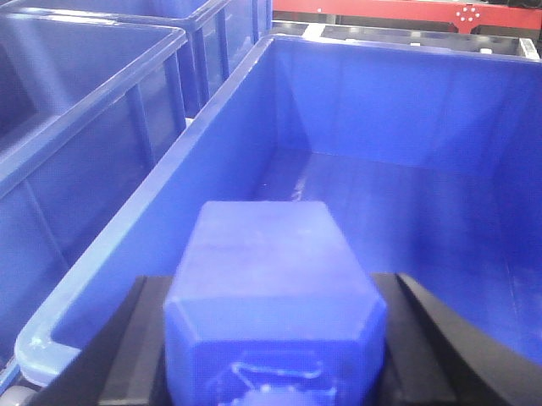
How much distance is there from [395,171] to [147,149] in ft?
1.130

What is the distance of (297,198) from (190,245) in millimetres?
466

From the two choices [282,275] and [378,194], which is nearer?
[282,275]

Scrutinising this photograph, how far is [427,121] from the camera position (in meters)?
0.567

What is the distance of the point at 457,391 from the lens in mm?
67

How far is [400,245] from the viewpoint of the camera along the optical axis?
49.3 cm

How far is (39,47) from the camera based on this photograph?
67.2 centimetres

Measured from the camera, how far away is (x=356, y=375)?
71mm

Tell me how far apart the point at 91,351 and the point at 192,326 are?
0.023 m

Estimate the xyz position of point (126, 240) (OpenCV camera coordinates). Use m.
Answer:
(-0.099, 0.036, 0.288)

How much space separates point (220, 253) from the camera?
0.299 feet

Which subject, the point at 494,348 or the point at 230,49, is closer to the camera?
the point at 494,348

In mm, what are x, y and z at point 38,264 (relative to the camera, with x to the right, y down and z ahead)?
(-221, 73, 402)

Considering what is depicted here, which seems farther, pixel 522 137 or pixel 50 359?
pixel 522 137

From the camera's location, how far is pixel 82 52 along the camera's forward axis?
65.5cm

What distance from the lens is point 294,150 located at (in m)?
0.641

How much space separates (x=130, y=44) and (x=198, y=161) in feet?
1.114

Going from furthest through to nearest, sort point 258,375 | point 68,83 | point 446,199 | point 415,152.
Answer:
point 68,83
point 415,152
point 446,199
point 258,375

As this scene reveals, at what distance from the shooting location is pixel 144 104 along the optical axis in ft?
1.688

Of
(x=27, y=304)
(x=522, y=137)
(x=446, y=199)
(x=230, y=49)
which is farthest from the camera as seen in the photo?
(x=230, y=49)

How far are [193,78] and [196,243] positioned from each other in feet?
1.930

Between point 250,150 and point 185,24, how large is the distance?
23.5cm

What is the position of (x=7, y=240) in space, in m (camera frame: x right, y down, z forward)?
(-0.223, 0.045, 0.356)
